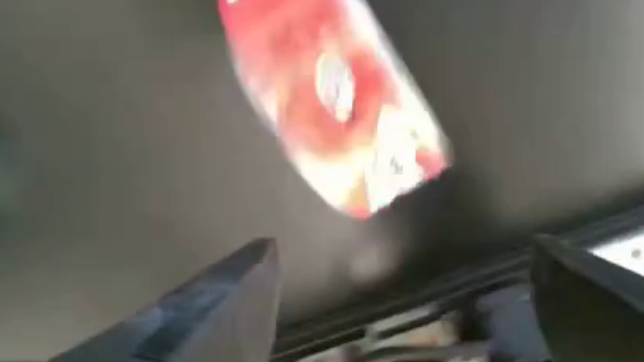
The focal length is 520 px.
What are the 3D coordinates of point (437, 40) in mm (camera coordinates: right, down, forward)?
(48, -58, 208)

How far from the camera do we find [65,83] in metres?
0.202

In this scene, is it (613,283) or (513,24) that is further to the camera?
(513,24)

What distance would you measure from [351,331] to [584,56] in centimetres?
17.3

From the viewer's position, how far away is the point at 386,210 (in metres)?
0.246

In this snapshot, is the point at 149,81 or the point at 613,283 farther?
the point at 149,81

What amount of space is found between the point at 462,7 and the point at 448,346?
0.170 m

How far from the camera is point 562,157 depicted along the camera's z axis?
0.241 m

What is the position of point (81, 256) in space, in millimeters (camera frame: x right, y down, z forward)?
(-108, 34, 240)

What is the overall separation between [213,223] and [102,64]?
0.082 m

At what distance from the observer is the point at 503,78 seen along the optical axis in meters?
0.219

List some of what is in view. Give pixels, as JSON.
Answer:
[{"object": "red-labelled tin", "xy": [332, 70]}]

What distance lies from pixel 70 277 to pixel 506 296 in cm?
20.0

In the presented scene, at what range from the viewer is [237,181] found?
0.230 metres

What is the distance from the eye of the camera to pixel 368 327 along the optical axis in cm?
26.6

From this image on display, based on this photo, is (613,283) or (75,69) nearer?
(613,283)

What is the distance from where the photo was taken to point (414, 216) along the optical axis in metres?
0.249

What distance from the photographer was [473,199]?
0.248m
